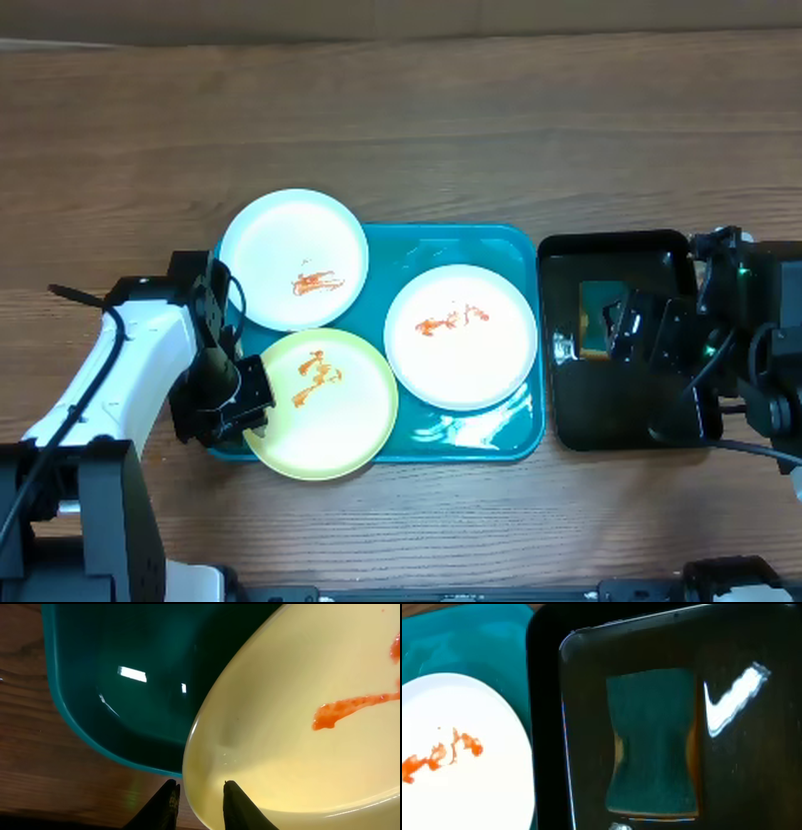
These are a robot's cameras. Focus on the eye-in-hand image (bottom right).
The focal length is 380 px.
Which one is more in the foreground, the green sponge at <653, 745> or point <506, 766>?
The green sponge at <653, 745> and point <506, 766> differ in depth, and the closer of them is the green sponge at <653, 745>.

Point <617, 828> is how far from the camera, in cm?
The distance between the lens and point <617, 828> is 26.6 cm.

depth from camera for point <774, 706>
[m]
Point <774, 706> appears at a camera distance of 0.254 m.

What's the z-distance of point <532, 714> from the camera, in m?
The camera sees point <532, 714> at a depth of 0.264 m.

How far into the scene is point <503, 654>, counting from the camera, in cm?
The depth of point <503, 654> is 31.5 cm.

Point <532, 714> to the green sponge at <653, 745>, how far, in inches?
The real-world distance between point <532, 714> and the green sponge at <653, 745> is approximately 3.3 in.

